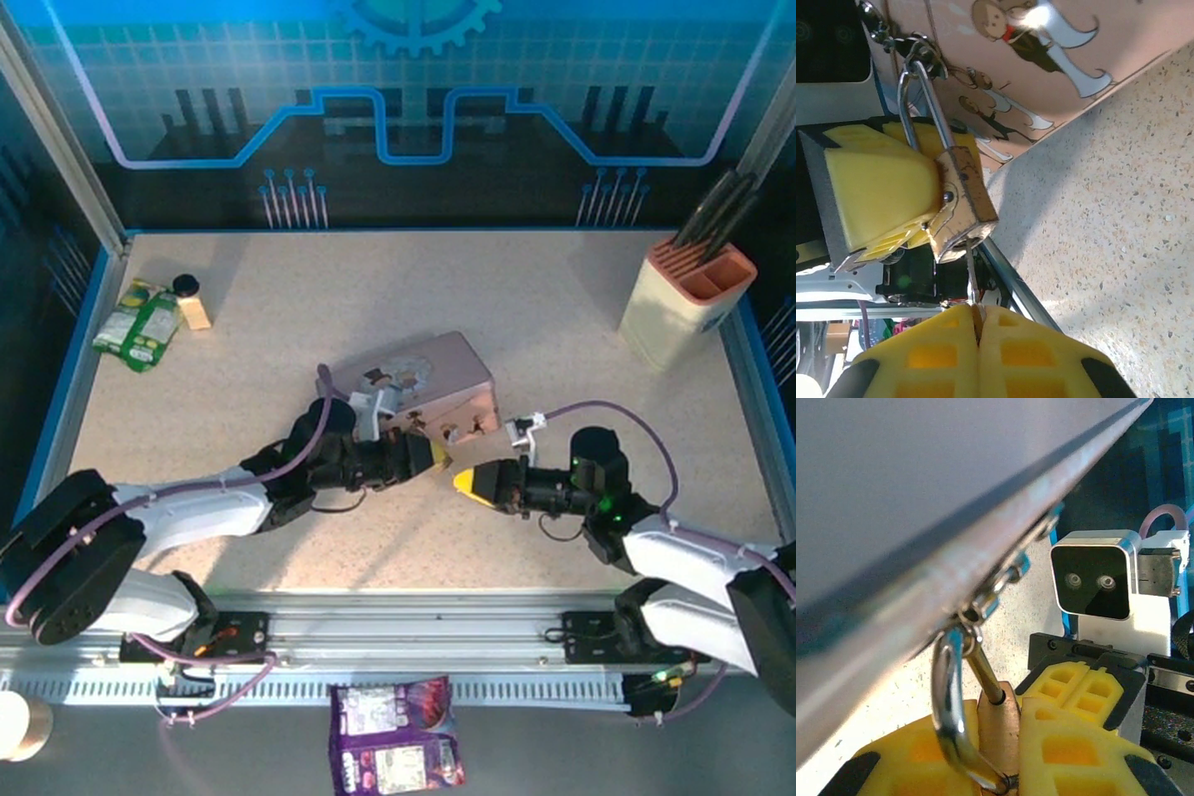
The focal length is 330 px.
Estimate the distance between the camera and the padlock at (960, 195).
(A) 17.7 centimeters (B) 35.2 centimeters (C) 8.9 centimeters
C
Work out how far left or right the padlock at (960, 195) is from the claw. Measure in cm.
0.5 centimeters left
